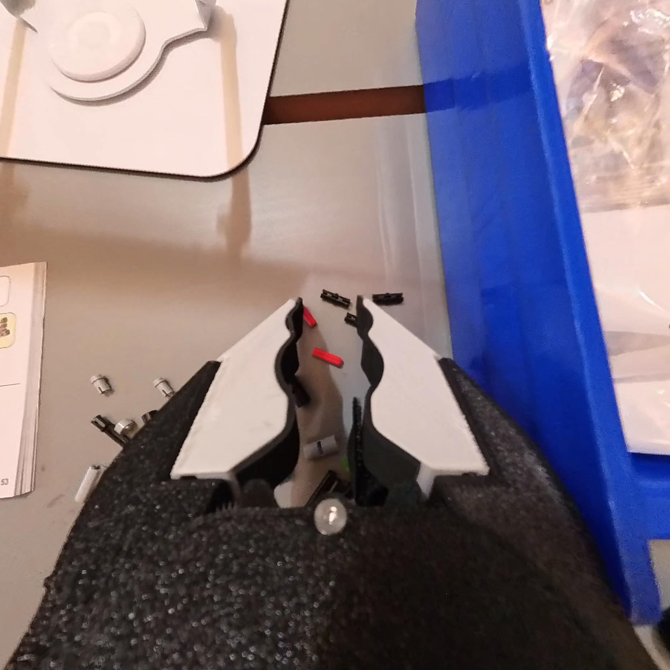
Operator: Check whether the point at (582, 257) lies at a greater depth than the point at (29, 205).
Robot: No.
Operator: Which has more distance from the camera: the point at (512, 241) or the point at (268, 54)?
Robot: point at (268, 54)
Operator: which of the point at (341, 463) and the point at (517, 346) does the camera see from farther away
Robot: point at (341, 463)
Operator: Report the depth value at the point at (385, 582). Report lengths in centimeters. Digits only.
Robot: 4.4
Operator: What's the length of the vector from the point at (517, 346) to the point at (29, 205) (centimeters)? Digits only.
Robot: 27.0
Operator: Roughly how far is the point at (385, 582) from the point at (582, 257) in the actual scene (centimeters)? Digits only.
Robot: 6.4
